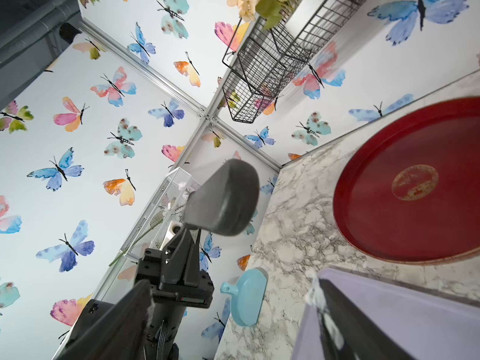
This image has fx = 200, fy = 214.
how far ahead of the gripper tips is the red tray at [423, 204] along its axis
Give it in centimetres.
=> Around 22.2 centimetres
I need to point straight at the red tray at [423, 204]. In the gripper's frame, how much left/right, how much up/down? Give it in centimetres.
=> Right: 32.4 centimetres, down: 9.7 centimetres
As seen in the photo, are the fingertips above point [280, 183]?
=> No
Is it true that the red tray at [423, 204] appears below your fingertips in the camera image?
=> No
